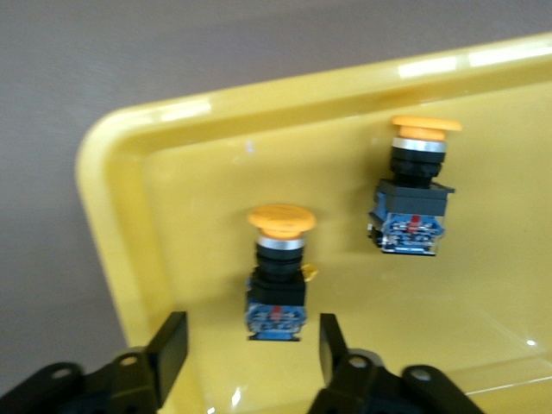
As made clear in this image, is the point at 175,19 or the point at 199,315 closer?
the point at 175,19

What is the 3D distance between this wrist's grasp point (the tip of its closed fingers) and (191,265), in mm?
74

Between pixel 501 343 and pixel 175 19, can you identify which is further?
pixel 501 343

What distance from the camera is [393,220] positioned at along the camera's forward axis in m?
0.19

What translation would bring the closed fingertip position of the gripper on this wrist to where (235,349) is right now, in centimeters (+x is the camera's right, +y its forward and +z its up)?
(-1.9, 6.8, -3.9)

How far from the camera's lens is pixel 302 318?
0.645 feet

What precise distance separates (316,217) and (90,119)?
0.489 ft

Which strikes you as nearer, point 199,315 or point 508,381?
point 199,315

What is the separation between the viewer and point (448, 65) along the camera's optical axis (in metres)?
0.17

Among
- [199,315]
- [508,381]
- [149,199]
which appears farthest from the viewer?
[508,381]

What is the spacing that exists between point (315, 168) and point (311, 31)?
0.08 m

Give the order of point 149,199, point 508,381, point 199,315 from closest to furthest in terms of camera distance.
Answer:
point 149,199
point 199,315
point 508,381

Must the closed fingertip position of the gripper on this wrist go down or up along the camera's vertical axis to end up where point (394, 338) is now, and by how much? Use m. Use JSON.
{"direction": "down", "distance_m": 0.033}

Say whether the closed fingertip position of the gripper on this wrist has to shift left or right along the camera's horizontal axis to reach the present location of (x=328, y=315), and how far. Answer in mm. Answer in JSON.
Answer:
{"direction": "right", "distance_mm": 33}

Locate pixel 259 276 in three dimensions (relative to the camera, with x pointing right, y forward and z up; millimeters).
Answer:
(-11, 197, -40)

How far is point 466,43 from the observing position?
198 millimetres

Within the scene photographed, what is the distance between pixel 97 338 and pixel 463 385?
267mm

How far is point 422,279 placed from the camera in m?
0.23

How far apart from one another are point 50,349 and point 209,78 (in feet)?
0.69

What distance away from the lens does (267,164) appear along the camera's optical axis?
0.21m

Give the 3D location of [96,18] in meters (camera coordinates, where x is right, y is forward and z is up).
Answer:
(-0.102, 0.185, 0.106)

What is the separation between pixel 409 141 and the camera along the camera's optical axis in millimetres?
181

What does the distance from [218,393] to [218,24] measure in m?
0.24

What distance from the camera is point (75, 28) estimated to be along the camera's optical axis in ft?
0.61

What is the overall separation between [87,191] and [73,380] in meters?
0.10

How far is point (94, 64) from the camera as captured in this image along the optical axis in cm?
19.0

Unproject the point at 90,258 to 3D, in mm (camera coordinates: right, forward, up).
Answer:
(-121, 214, -32)
